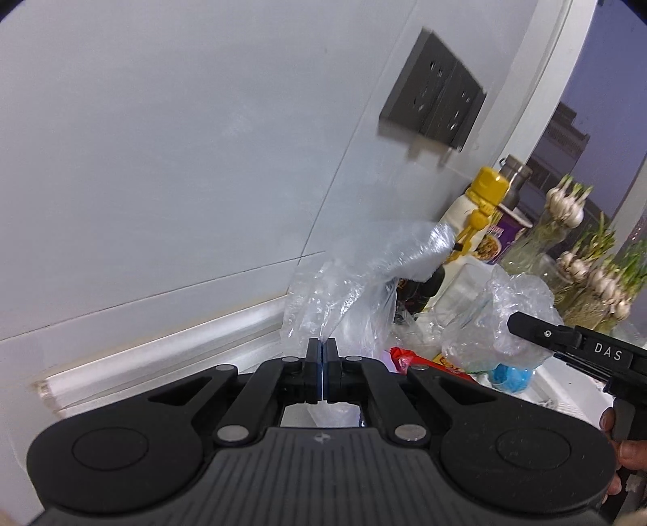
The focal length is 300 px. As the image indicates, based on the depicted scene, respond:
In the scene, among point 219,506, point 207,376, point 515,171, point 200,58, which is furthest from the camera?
point 515,171

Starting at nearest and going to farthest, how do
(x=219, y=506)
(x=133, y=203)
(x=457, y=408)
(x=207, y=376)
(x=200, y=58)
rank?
1. (x=219, y=506)
2. (x=457, y=408)
3. (x=207, y=376)
4. (x=200, y=58)
5. (x=133, y=203)

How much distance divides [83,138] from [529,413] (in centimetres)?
19.5

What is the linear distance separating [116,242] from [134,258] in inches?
0.75

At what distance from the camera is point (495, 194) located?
0.365 metres

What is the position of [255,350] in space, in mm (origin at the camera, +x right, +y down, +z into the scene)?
(-65, 77, 283)

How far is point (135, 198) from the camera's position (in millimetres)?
137

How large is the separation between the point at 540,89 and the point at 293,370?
744mm

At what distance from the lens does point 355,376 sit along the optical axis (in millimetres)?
103

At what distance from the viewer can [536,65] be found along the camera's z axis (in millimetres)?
391

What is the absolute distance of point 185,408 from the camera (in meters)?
0.066

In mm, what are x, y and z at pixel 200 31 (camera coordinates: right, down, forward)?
(-57, -114, 98)

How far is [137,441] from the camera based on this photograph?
4.9 cm

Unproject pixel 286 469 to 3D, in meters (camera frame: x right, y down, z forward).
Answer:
(-0.007, 0.038, 0.049)

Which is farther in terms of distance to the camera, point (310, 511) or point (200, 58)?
point (200, 58)

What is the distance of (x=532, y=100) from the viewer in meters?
0.451

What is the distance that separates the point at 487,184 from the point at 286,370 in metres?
0.397

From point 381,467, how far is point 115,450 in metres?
0.057

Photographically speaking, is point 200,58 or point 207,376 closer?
point 207,376

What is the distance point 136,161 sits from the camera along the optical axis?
0.124 metres

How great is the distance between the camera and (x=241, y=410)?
68mm

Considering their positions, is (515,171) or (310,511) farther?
(515,171)

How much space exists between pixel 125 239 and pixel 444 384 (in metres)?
0.177
